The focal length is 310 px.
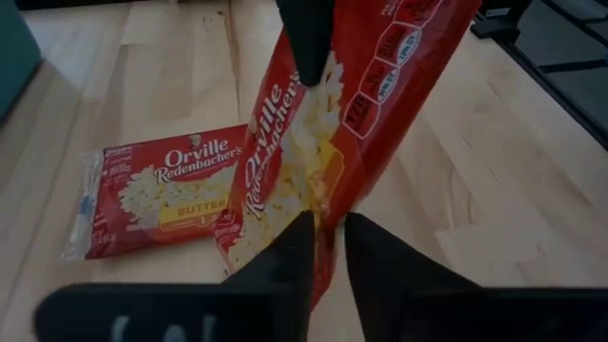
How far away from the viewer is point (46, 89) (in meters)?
0.330

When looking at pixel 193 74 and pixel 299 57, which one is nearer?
pixel 299 57

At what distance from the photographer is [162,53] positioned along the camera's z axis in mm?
370

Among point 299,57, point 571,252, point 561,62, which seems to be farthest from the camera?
point 561,62

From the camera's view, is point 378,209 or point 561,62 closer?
point 378,209

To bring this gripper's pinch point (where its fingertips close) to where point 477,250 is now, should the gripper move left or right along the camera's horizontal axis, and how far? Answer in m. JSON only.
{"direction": "right", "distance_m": 0.116}

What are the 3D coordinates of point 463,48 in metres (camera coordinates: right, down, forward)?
(0.199, -0.158, 0.385)

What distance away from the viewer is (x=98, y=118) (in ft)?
0.996

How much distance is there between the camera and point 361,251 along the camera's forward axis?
83 mm

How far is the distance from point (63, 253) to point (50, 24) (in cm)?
36.0

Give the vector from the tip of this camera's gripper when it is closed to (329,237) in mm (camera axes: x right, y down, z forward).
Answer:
(-2, 4, -1)

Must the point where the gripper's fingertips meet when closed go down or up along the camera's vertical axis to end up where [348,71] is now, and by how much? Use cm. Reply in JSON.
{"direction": "up", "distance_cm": 5.3}

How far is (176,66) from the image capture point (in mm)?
356

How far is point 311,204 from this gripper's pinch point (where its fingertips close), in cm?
1.2

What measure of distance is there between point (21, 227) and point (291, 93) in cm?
24.5

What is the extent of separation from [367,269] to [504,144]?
0.275 m

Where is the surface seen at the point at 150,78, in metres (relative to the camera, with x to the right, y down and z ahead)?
(-0.174, -0.107, 0.343)

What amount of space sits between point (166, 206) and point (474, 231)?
23.5 centimetres

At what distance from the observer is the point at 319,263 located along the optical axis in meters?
0.109

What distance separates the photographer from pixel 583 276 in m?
0.214

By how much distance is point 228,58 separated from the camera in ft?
1.197

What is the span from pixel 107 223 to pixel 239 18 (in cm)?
32.5

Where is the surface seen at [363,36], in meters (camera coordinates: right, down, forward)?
(0.018, -0.043, 0.096)

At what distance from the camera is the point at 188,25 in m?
0.409

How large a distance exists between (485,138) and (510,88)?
0.093 m

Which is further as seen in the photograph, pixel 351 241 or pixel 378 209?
pixel 378 209

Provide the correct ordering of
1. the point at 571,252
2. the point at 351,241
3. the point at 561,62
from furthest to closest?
the point at 561,62 > the point at 571,252 > the point at 351,241
